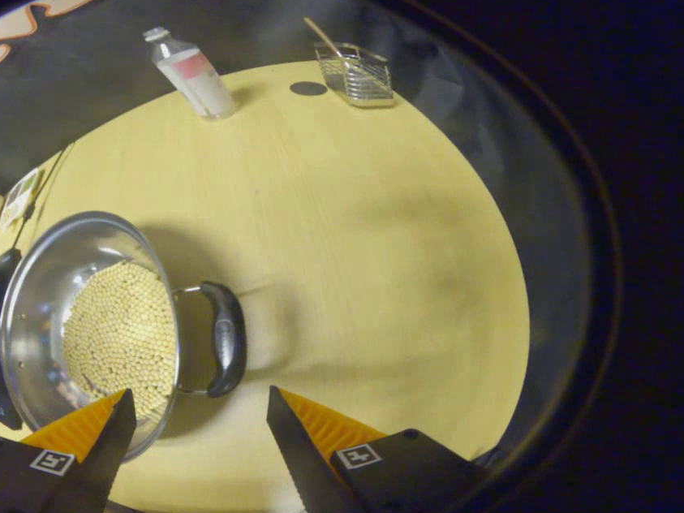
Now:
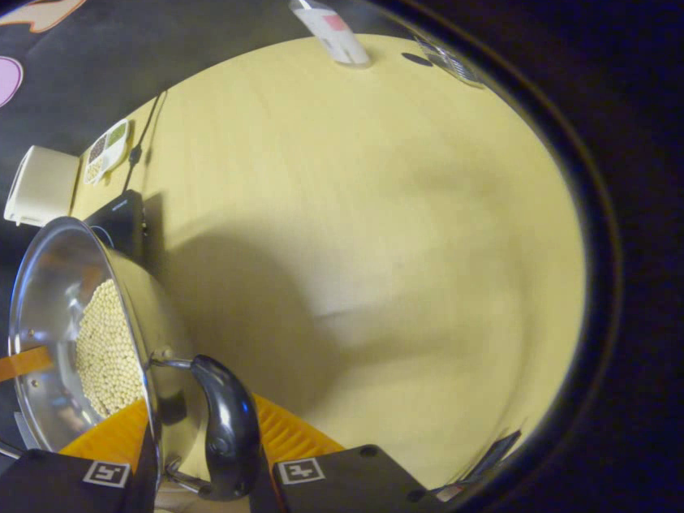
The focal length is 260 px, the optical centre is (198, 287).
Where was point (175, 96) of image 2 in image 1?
[75, 150]
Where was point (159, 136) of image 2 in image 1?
[52, 193]
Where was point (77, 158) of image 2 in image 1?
[1, 198]
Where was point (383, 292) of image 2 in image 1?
[153, 352]
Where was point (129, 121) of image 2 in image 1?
[40, 171]
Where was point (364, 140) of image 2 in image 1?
[178, 208]
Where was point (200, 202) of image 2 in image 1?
hidden
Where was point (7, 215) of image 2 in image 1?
out of view
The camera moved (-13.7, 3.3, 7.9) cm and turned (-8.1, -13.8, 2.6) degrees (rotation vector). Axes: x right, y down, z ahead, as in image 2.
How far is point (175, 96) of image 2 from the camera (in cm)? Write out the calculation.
Match in image 1: (75, 150)
Lens distortion: too large to triangulate
Depth by eye ≈ 38.7 cm
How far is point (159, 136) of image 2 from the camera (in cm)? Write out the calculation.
Match in image 1: (52, 193)
Lens distortion: too large to triangulate
Depth by eye ≈ 40.0 cm
